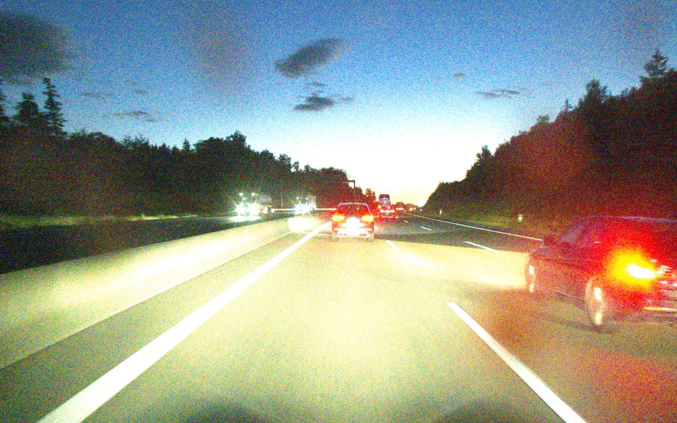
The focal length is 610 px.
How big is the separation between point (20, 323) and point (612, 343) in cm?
643

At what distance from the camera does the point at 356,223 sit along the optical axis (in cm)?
2301

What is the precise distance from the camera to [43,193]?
7344 centimetres

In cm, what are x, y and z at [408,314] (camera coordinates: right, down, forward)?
(100, 141, 880)

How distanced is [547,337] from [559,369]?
5.06 feet

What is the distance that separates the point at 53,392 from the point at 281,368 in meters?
1.94

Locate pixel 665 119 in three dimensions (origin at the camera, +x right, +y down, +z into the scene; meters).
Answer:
(27.29, -7.33, 50.62)

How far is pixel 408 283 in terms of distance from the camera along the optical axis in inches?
482

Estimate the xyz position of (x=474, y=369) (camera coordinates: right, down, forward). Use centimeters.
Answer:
(131, 145, 591)

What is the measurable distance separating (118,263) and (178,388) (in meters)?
4.30

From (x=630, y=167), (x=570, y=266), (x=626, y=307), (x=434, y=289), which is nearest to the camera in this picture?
(x=626, y=307)

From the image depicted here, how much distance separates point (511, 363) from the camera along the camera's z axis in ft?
20.0

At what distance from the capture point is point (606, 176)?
46.2 m

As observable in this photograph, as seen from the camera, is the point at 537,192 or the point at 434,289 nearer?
the point at 434,289

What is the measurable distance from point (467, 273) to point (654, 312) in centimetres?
779

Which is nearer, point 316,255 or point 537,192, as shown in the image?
point 316,255

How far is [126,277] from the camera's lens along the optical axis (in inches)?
366

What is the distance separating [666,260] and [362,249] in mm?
15167

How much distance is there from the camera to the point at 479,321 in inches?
329

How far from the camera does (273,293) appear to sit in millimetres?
10738

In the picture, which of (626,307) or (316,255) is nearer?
(626,307)

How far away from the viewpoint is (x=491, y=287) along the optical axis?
39.1ft

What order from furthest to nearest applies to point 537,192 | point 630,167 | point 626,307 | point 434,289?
point 537,192 > point 630,167 > point 434,289 > point 626,307
